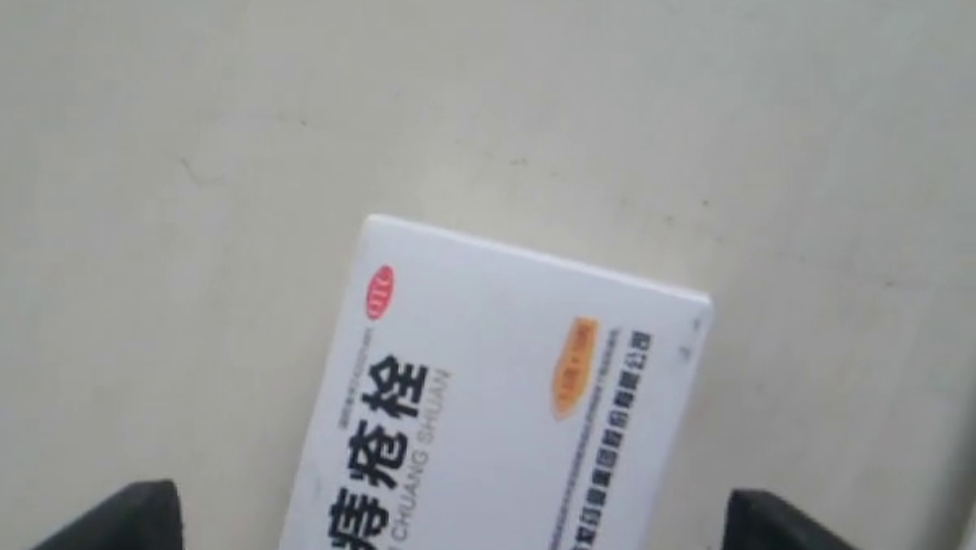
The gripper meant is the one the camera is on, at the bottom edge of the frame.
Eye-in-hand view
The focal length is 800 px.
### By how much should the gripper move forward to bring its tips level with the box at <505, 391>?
About 0.021 meters

